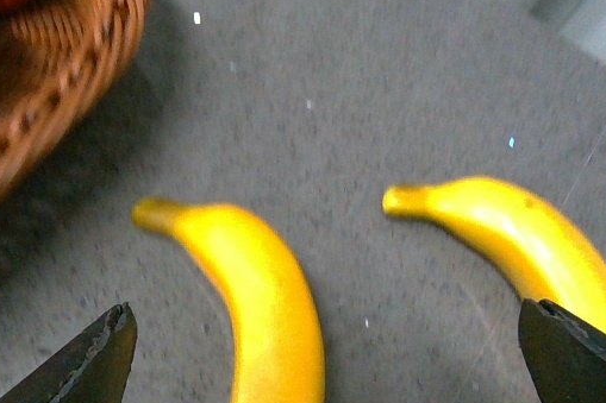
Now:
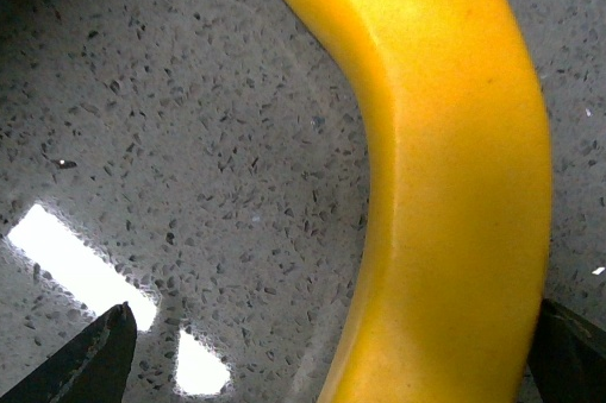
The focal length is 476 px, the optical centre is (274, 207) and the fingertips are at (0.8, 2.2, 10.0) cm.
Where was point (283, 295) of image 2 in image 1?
out of view
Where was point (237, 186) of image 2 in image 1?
[153, 367]
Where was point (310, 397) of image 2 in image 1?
out of view
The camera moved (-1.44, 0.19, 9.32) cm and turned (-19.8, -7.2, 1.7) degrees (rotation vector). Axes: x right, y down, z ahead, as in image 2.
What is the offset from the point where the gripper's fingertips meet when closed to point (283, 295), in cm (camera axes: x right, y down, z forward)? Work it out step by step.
Match in image 1: out of view, so can't triangulate
Depth by eye ~ 12.4 cm
Right of the camera = (x - centre x) * depth / focal length = (283 - 274) * 12.4 / 476 = 0.2 cm
Down from the camera = (y - centre y) * depth / focal length = (295 - 207) * 12.4 / 476 = 2.3 cm
Offset = (right, down, depth) - fingertips = (0.2, 2.3, 12.4) - (0.8, 2.2, 10.0) = (-0.6, 0.1, 2.4) cm
Between the fingers? no
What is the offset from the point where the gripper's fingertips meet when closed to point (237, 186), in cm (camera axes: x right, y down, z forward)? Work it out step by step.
Match in image 1: (153, 367)
Lens distortion: small
With the camera's turn undone = (153, 367) rotated by (19.8, 7.2, -1.7) degrees = (222, 197)
Shift in x = 222 - 237 = -15 px
Pixels from centre = 222 - 274 = -52 px
Depth = (focal length * move right - pixels from centre * move ahead) / shift = (476 * (-1.44) - (-52) * 9.32) / (-15) = (-685.44 - (-484.64)) / (-15) = -200.8 / (-15) = 13.4 cm
Right of the camera = (x - centre x) * depth / focal length = (237 - 274) * 13.4 / 476 = -1.0 cm
Down from the camera = (y - centre y) * depth / focal length = (186 - 207) * 13.4 / 476 = -0.6 cm
Offset = (right, down, depth) - fingertips = (-1.0, -0.6, 13.4) - (0.8, 2.2, 10.0) = (-1.8, -2.8, 3.4) cm
Between the fingers? no
